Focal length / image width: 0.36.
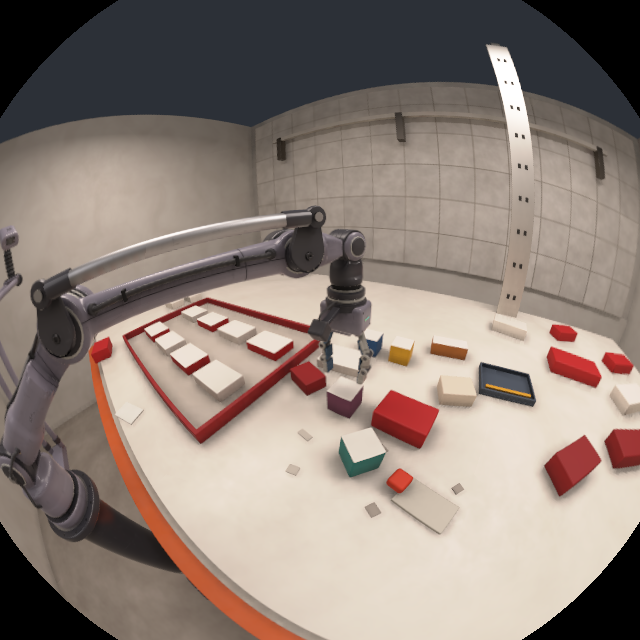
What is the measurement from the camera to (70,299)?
0.397ft

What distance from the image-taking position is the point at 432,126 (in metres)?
1.23

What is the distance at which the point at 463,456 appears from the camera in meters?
0.33

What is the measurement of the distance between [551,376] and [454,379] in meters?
0.44

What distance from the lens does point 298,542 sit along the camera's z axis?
22.5cm

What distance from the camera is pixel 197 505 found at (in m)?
0.26

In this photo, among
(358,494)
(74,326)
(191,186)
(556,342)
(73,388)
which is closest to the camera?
(74,326)

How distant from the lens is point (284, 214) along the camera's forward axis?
20.6cm

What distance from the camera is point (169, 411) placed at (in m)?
0.46

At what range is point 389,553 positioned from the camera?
0.20m

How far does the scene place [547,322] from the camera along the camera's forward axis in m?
0.78

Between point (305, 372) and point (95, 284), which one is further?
point (95, 284)

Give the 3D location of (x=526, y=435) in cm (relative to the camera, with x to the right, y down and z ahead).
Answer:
(47.5, 26.6, 32.1)

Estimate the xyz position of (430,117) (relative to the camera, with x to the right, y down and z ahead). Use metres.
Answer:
(0.917, -1.681, 1.199)

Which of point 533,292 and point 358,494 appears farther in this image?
point 533,292

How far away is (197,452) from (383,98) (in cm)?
257.7

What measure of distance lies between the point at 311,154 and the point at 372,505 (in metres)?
2.60

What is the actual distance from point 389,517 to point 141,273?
2.45 m

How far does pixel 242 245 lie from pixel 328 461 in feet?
9.24

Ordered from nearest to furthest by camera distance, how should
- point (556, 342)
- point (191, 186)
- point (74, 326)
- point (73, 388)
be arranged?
point (74, 326) → point (556, 342) → point (73, 388) → point (191, 186)

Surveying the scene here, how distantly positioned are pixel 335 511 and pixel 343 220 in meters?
2.21

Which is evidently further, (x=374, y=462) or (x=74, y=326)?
(x=374, y=462)

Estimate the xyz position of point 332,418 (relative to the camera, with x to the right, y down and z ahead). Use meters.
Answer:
(0.027, 0.215, 0.466)
